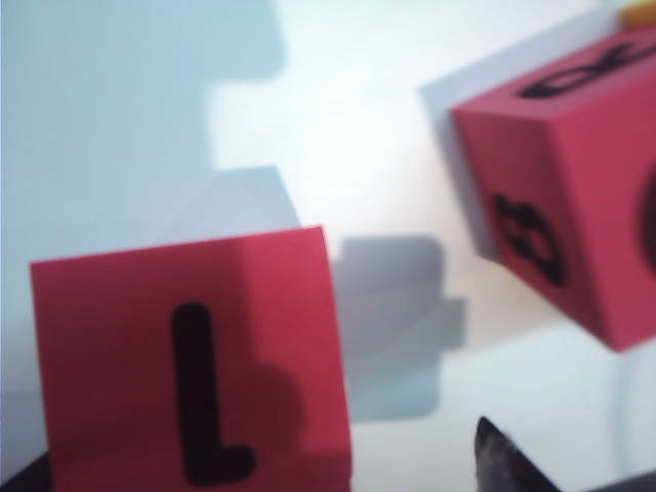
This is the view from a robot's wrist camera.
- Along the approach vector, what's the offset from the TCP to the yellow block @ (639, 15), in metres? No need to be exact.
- Approximately 0.07 m.
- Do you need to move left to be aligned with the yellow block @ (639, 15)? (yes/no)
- No
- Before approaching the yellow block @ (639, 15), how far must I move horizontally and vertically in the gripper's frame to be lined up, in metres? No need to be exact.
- Right by 0.08 m and up by 0.07 m.
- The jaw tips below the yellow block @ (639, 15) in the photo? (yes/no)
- Yes.
